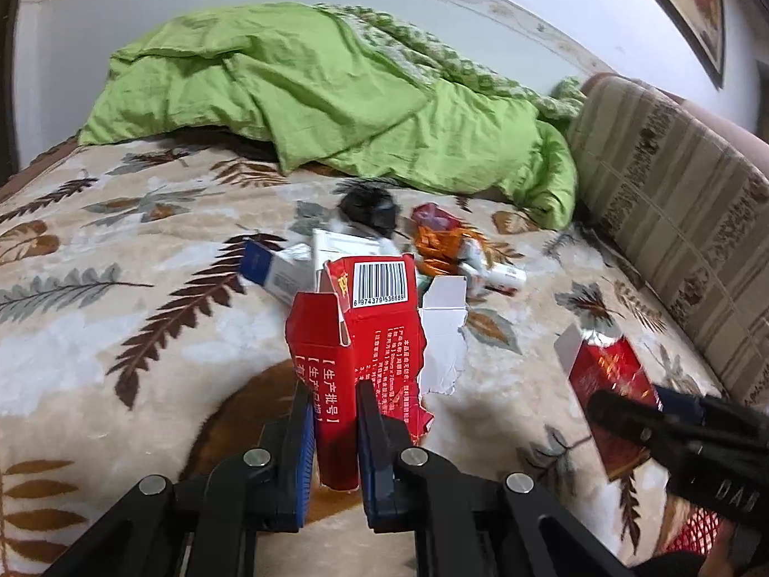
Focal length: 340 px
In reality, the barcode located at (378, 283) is 1.6 centimeters wide.
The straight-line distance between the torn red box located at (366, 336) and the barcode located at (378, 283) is 2.0 centimeters.
